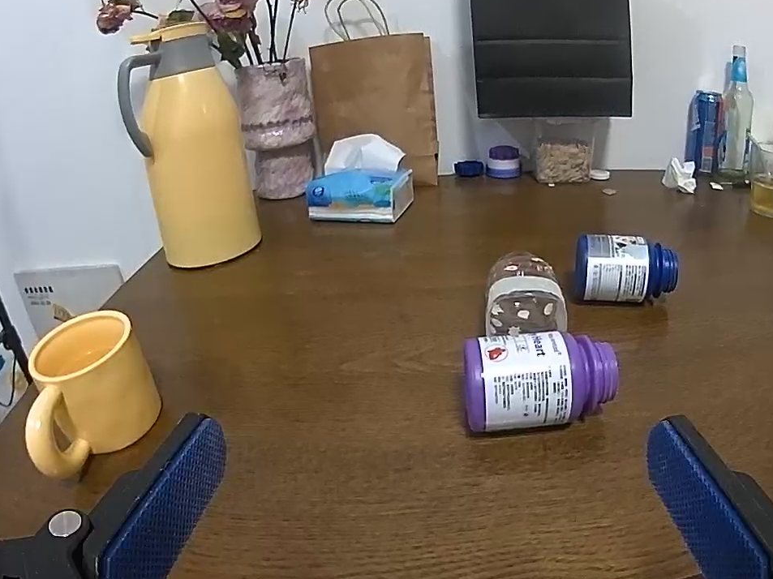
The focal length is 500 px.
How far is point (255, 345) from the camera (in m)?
0.437
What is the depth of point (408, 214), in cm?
73.0
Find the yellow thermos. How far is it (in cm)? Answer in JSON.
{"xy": [194, 161], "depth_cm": 54.5}
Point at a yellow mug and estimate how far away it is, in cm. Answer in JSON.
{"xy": [88, 390], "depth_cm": 28.4}
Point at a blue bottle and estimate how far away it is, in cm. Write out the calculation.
Pixel: (624, 267)
Endpoints: (625, 304), (628, 235)
Apparent span = √((628 − 625)² + (304 − 235)²) = 69 px
Physical span ≈ 6.5 cm
Depth = focal length × physical span / apparent span = 500 × 6.5 / 69 = 47.1 cm
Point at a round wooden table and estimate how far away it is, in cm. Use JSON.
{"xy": [356, 486], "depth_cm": 29.1}
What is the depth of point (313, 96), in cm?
83.0
